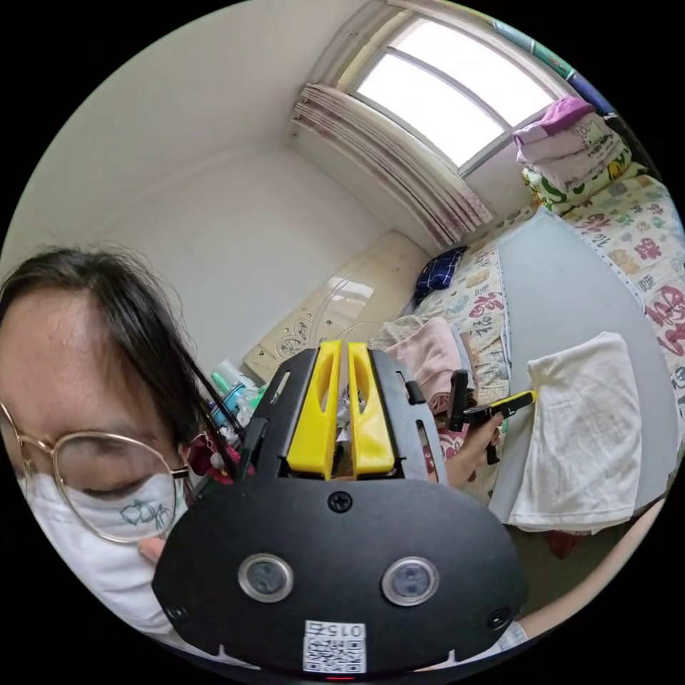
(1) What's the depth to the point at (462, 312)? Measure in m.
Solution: 1.022 metres
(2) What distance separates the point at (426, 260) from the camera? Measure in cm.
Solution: 207.8 centimetres
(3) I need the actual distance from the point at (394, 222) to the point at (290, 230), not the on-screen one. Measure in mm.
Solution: 1253 millimetres
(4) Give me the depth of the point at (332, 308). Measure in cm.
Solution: 154.0 centimetres
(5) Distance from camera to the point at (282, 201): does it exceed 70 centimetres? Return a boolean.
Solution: true
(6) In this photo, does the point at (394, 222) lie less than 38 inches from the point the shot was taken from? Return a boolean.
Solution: false
